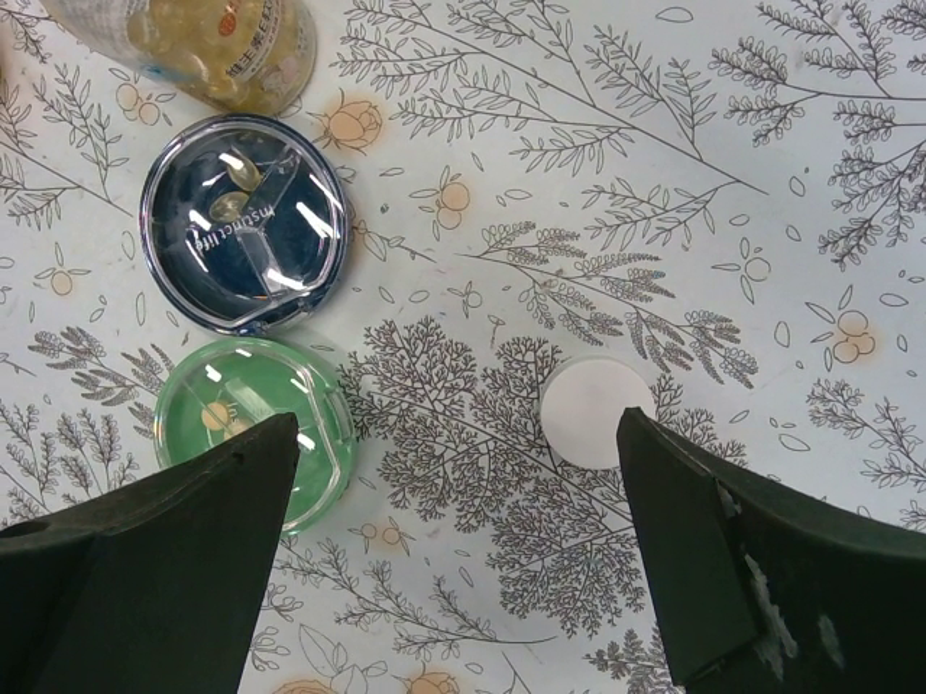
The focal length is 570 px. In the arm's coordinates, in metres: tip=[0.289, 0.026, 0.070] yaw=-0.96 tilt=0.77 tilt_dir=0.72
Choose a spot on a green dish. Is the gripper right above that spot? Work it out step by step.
Green dish: at (236, 382)
Where the gripper would land: (478, 387)
Offset right in the image ≈ -0.087 m
Offset up in the image ≈ 0.003 m
Image right, in the arm's axes = (cos(yaw), sin(yaw)) = (cos(-0.96), sin(-0.96)) = (0.574, -0.819)
Image up, in the arm's axes = (-sin(yaw), cos(yaw)) = (0.819, 0.574)
Move = offset right · image right + offset up · image up = -0.087 · (0.574, -0.819) + 0.003 · (0.819, 0.574) = (-0.047, 0.073) m
New position = tip + move = (0.289, 0.026) + (-0.047, 0.073) = (0.242, 0.099) m
Distance to move = √((-0.047)² + 0.073²) = 0.087 m
Lined up (within 0.02 m)? 0.087 ≥ 0.02, so no
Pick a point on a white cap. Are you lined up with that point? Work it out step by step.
White cap: at (586, 396)
Where the gripper would land: (478, 387)
Offset right in the image ≈ 0.038 m
Offset up in the image ≈ 0.000 m
Image right, in the arm's axes = (cos(yaw), sin(yaw)) = (cos(-0.96), sin(-0.96)) = (0.574, -0.819)
Image up, in the arm's axes = (-sin(yaw), cos(yaw)) = (0.819, 0.574)
Move = offset right · image right + offset up · image up = 0.038 · (0.574, -0.819) + 0.000 · (0.819, 0.574) = (0.022, -0.031) m
New position = tip + move = (0.289, 0.026) + (0.022, -0.031) = (0.311, -0.005) m
Distance to move = √(0.022² + (-0.031)²) = 0.038 m
Lined up (within 0.02 m)? 0.038 ≥ 0.02, so no
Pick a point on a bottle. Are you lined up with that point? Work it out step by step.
Bottle: at (239, 54)
Where the gripper would land: (478, 387)
Offset right in the image ≈ -0.065 m
Offset up in the image ≈ 0.103 m
Image right, in the arm's axes = (cos(yaw), sin(yaw)) = (cos(-0.96), sin(-0.96)) = (0.574, -0.819)
Image up, in the arm's axes = (-sin(yaw), cos(yaw)) = (0.819, 0.574)
Move = offset right · image right + offset up · image up = -0.065 · (0.574, -0.819) + 0.103 · (0.819, 0.574) = (0.047, 0.112) m
New position = tip + move = (0.289, 0.026) + (0.047, 0.112) = (0.336, 0.138) m
Distance to move = √(0.047² + 0.112²) = 0.121 m
Lined up (within 0.02 m)? 0.121 ≥ 0.02, so no
